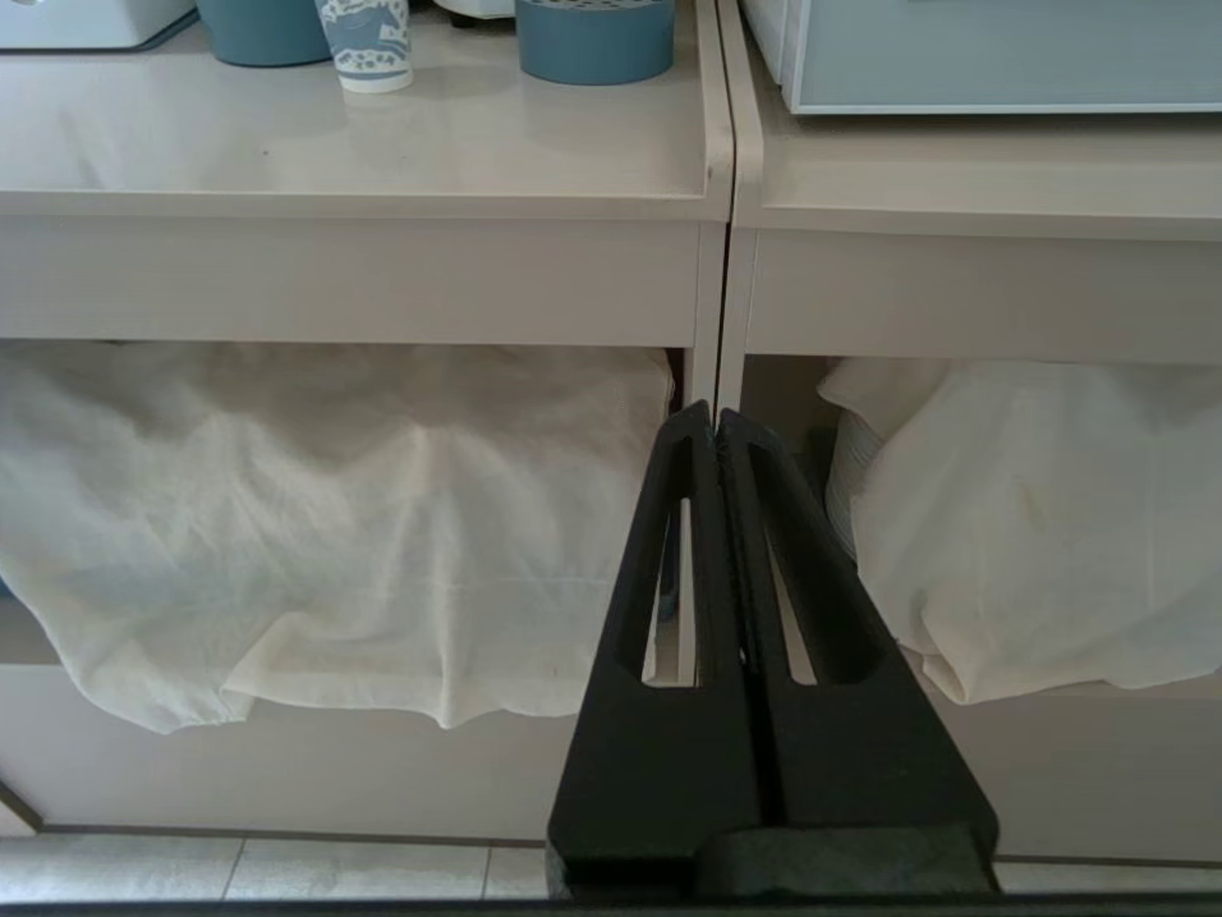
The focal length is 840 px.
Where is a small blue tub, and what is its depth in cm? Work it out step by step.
Position in the image: (593, 42)
Edges: (519, 42), (672, 42)
Span in pixels = 672 - 519 = 153 px
Real span: about 11.0 cm
Distance = focal length * real span / span in pixels = 840 * 11.0 / 153 = 60.4 cm
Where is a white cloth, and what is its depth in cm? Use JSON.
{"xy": [1116, 513], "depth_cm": 72.8}
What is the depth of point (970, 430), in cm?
68.8
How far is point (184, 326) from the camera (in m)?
0.528
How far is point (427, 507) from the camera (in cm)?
74.6
